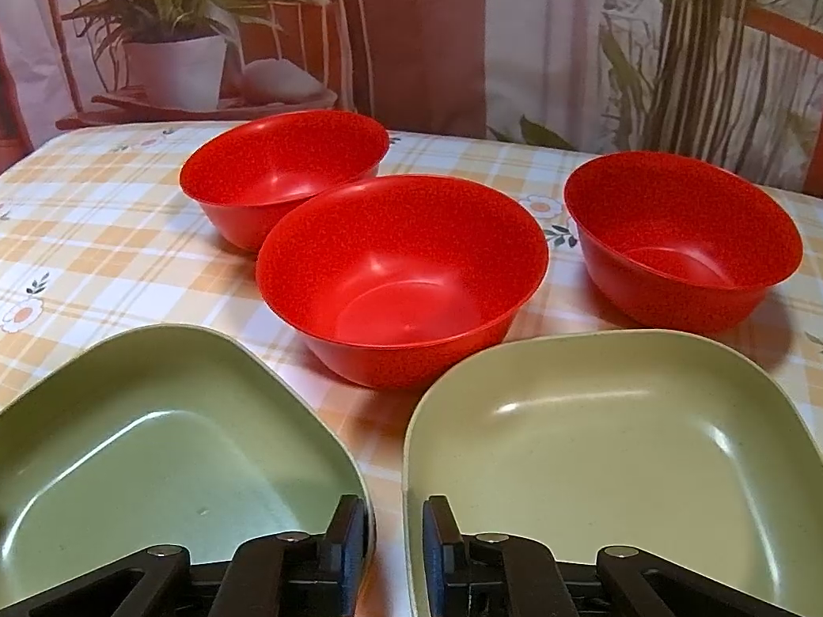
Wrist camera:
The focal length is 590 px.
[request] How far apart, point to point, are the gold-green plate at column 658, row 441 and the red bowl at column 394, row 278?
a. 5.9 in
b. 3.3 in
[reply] a
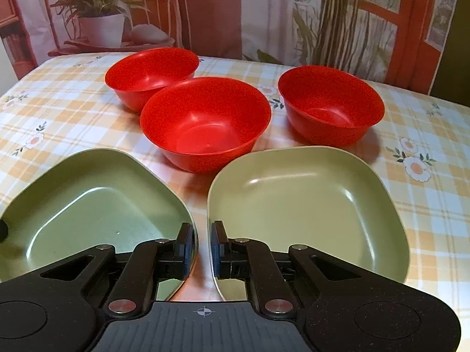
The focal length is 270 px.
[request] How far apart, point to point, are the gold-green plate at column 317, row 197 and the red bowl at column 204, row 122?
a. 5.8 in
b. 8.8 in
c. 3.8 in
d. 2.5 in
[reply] a
